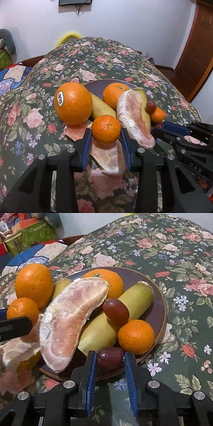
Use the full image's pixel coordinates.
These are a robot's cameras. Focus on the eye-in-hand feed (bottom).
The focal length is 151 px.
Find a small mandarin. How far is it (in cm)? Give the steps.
Position in the image: (136, 336)
Opposite edges: (119, 329), (153, 343)
Size in the image = sqrt((153 - 119)**2 + (343 - 329)**2) = 37 px
Actual size ~ 3.4 cm
Depth = focal length * actual size / size in the image = 151 * 3.4 / 37 = 13.9 cm
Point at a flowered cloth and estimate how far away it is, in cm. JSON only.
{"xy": [211, 294], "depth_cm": 19.4}
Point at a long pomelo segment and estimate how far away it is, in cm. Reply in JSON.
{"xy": [70, 323], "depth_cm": 13.5}
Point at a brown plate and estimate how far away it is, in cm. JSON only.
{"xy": [158, 301], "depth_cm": 18.2}
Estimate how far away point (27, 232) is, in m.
1.160
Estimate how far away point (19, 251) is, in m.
1.305
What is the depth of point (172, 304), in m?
0.190
